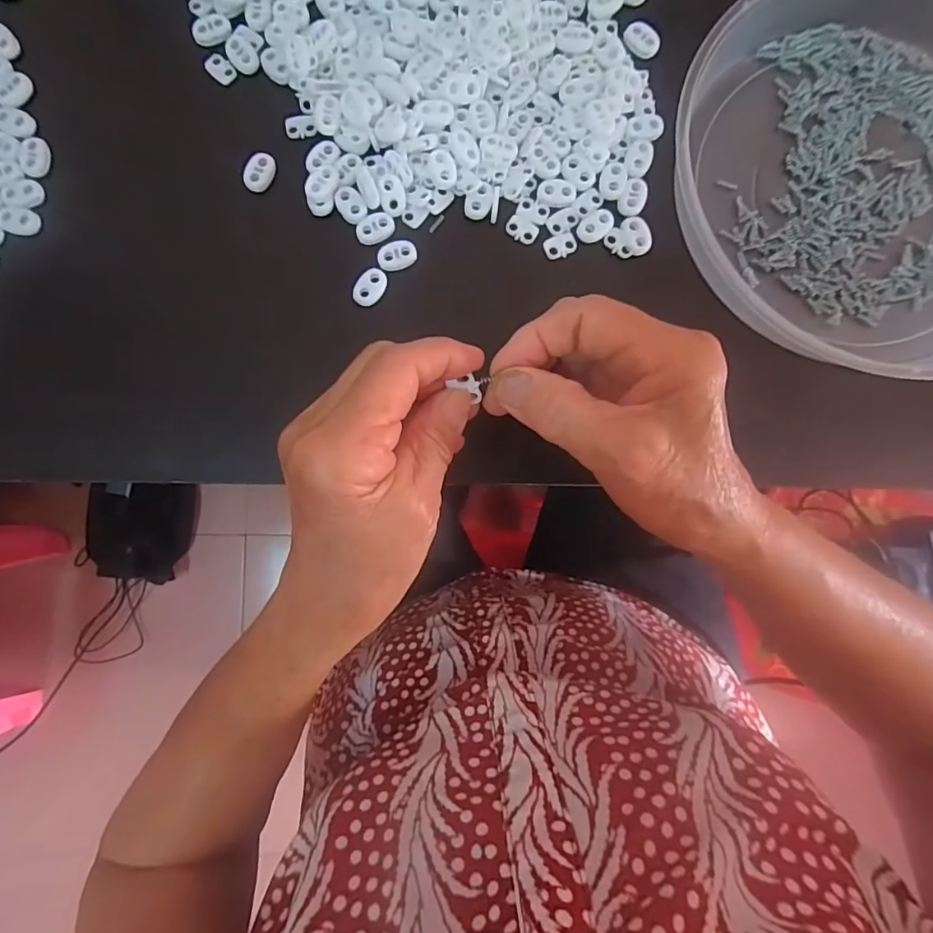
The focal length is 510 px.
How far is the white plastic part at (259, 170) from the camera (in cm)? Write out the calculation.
Opposite edges: (259, 152), (259, 193)
True size ≈ 2.4 cm
Size in pixels = 193 − 152 = 41 px
Depth = focal length × true size / size in pixels = 510 × 2.4 / 41 = 29.9 cm
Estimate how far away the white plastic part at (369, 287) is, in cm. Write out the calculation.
Opposite edges: (369, 268), (369, 307)
True size ≈ 2.2 cm
Size in pixels = 307 − 268 = 39 px
Depth = focal length × true size / size in pixels = 510 × 2.2 / 39 = 28.8 cm
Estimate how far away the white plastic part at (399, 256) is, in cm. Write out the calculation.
Opposite edges: (376, 256), (417, 256)
True size ≈ 2.4 cm
Size in pixels = 417 − 376 = 41 px
Depth = focal length × true size / size in pixels = 510 × 2.4 / 41 = 29.9 cm
